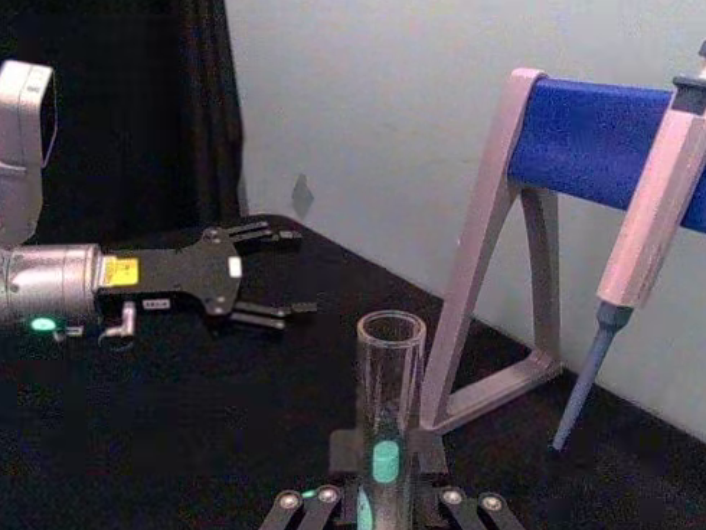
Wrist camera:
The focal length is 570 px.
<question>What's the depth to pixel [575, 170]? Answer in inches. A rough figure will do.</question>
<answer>The camera sees pixel [575, 170] at a depth of 14 inches.</answer>
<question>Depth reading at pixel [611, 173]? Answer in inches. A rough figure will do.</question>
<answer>From where the picture was taken, pixel [611, 173] is about 13 inches away.</answer>
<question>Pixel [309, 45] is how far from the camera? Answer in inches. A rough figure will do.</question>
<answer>Along the camera's viewing axis, pixel [309, 45] is 31 inches out.</answer>
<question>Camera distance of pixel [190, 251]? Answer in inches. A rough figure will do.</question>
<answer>The photo places pixel [190, 251] at a depth of 17 inches.</answer>
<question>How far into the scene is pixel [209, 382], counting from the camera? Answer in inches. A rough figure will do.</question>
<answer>The camera sees pixel [209, 382] at a depth of 20 inches.</answer>
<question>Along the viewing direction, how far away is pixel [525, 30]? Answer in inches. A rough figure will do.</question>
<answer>From the viewpoint of this photo, pixel [525, 30] is 20 inches away.</answer>
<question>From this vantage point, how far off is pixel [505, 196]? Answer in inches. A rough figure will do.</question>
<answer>Seen from the camera, pixel [505, 196] lies at a depth of 16 inches.</answer>
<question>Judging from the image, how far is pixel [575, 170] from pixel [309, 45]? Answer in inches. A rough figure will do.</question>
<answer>Going straight from pixel [575, 170] to pixel [309, 45] covers 21 inches.</answer>
